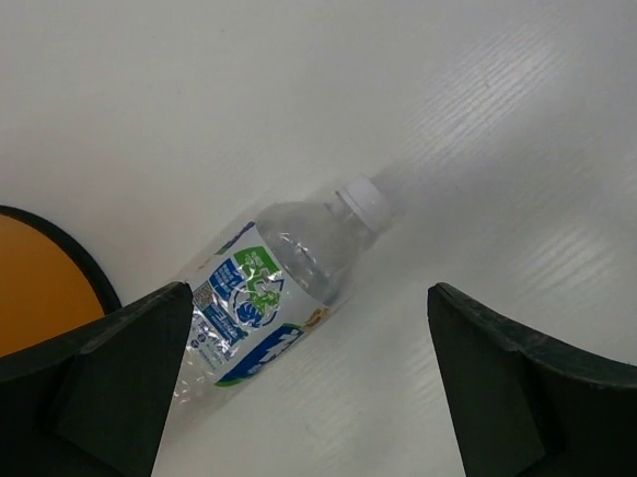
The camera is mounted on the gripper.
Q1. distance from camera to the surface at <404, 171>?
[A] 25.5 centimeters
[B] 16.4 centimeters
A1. [A]

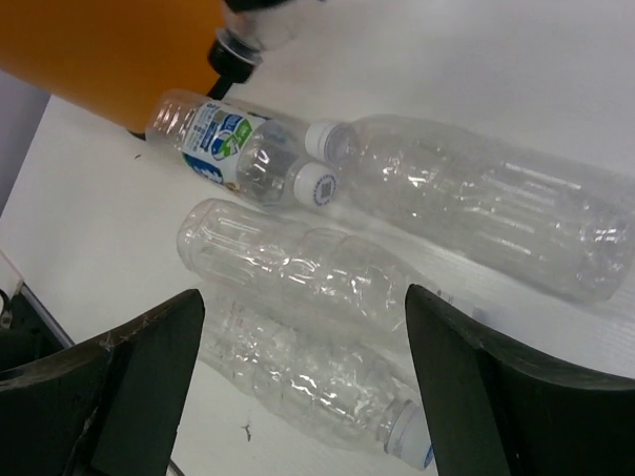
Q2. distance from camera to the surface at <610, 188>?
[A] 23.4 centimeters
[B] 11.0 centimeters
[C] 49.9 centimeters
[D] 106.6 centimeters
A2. [A]

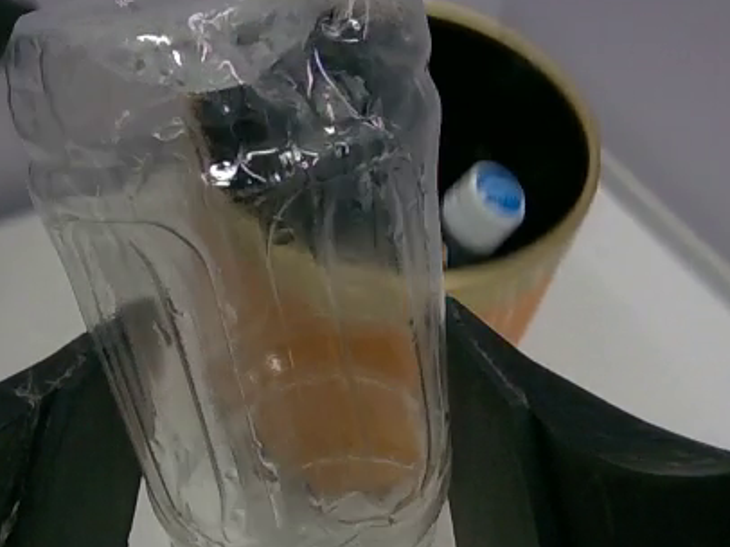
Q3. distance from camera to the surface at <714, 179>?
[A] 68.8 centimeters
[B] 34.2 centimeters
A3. [A]

